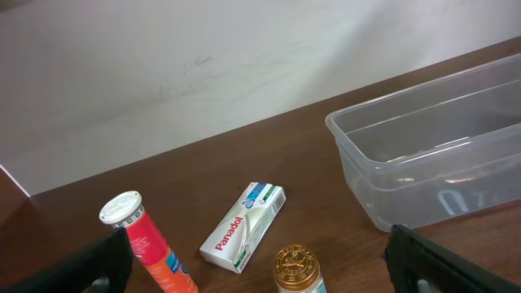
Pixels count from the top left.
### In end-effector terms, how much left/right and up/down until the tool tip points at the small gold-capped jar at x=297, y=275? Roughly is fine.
Right 29mm, then down 109mm

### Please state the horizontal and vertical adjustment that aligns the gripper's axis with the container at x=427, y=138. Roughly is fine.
Right 225mm, then down 74mm

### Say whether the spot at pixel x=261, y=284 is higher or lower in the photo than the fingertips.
Lower

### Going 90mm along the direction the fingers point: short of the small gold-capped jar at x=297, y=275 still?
No

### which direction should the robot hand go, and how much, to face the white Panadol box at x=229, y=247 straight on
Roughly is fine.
Left 35mm, then down 153mm

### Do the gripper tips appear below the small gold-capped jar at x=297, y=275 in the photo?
No

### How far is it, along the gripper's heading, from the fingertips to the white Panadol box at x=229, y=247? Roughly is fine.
Roughly 139mm

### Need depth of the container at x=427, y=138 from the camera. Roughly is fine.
Roughly 355mm

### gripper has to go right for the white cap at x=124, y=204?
No

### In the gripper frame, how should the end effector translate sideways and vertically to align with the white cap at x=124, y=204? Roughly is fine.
Left 106mm, then down 58mm

